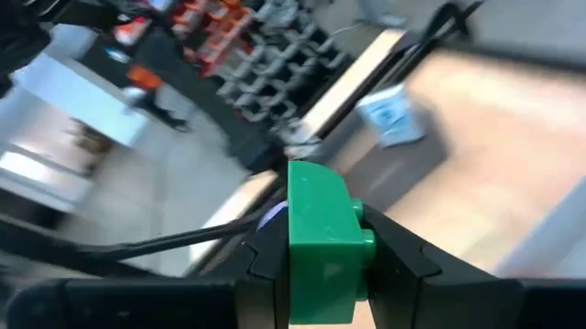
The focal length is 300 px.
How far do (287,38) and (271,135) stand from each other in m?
1.63

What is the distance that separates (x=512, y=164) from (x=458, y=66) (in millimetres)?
213

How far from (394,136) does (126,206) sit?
4845 millimetres

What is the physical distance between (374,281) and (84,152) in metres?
5.98

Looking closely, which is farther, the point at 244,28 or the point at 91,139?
the point at 91,139

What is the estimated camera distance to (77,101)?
4.44 metres

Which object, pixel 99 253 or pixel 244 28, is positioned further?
pixel 244 28

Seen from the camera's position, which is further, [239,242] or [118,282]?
[239,242]

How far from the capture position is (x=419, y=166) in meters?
0.44

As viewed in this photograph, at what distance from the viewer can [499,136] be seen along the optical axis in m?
0.39

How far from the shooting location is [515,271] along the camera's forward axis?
10.14 inches

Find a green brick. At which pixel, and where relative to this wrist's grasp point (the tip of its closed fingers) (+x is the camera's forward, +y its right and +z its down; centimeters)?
(322,239), offset (-3.4, -0.3, 0.0)

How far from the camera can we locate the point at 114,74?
404.6cm

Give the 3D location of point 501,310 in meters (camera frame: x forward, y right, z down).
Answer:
(0.038, 0.027, 0.019)

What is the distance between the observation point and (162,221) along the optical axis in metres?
3.25

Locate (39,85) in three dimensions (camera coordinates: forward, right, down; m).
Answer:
(4.205, -3.657, -1.162)

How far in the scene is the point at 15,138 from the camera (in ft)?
14.76

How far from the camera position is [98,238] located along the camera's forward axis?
4465 millimetres
